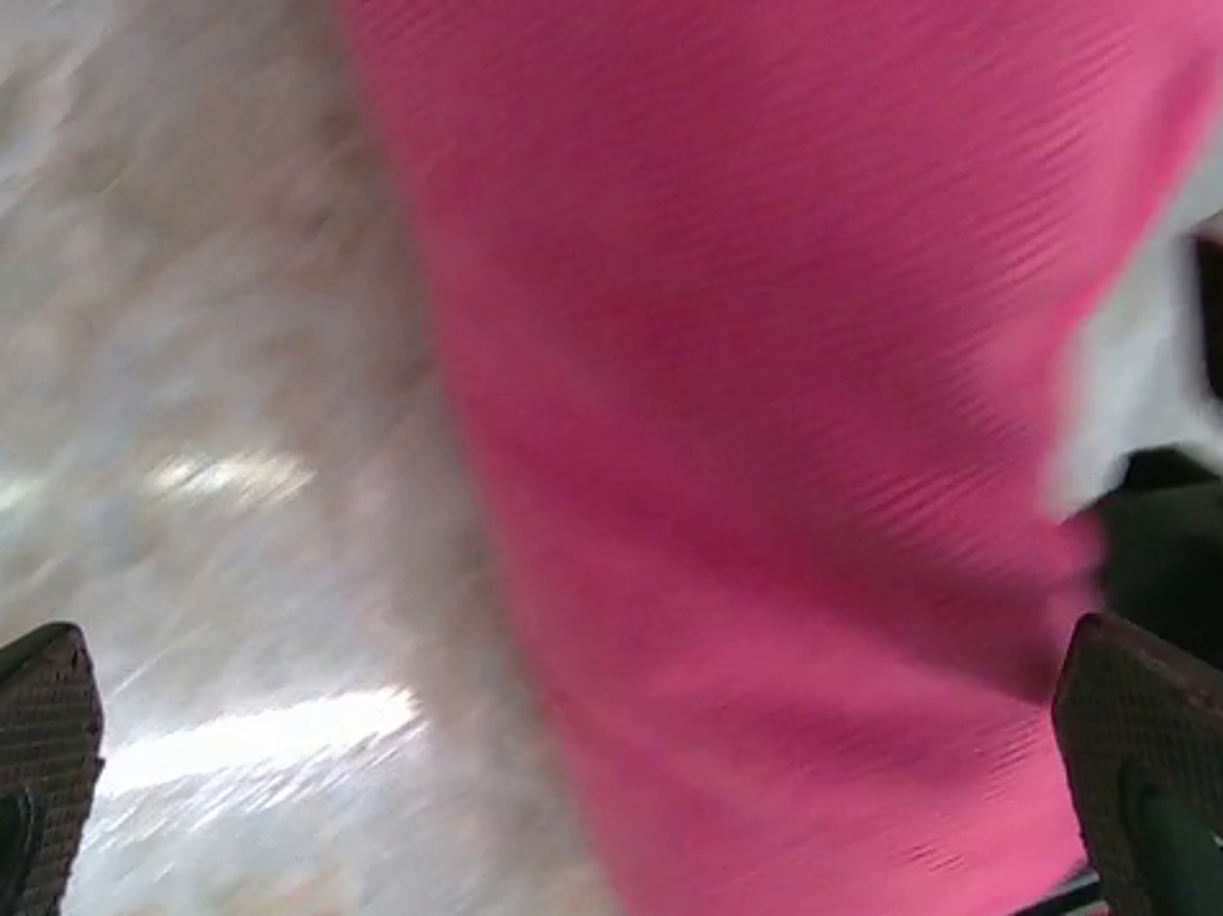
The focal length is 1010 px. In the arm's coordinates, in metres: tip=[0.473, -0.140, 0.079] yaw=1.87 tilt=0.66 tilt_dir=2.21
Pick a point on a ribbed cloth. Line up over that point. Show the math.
Ribbed cloth: at (796, 39)
Where the gripper would land: (299, 456)
Gap right in the picture ≈ 0.009 m
Gap up in the picture ≈ 0.058 m
Picture right, in the arm's axes = (cos(yaw), sin(yaw)) = (cos(1.87), sin(1.87)) = (-0.295, 0.956)
Picture up, in the arm's axes = (-sin(yaw), cos(yaw)) = (-0.956, -0.295)
Move = gap right × picture right + gap up × picture up = 0.009 × (-0.295, 0.956) + 0.058 × (-0.956, -0.295) = (-0.058, -0.009) m
Target = tip + move = (0.473, -0.140) + (-0.058, -0.009) = (0.415, -0.149) m
Length of the move = √((-0.058)² + (-0.009)²) = 0.059 m
Lined up before moving (within 0.02 m)? 0.059 ≥ 0.02, so no
